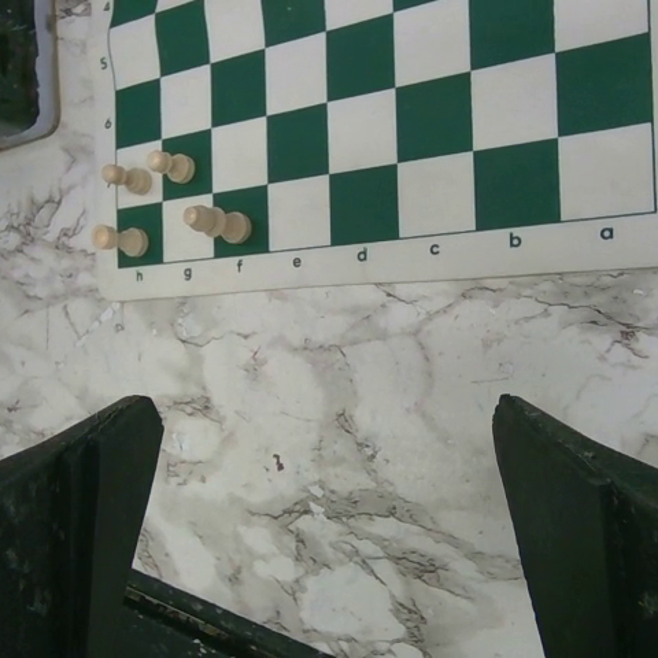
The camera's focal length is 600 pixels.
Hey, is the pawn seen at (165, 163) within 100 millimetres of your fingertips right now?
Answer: Nope.
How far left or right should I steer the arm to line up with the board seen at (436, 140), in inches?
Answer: 1.9 inches right or so.
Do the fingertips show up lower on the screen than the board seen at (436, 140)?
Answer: Yep.
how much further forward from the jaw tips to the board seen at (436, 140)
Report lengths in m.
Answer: Around 0.167 metres forward.
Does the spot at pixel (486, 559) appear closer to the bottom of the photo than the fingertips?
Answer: Yep.
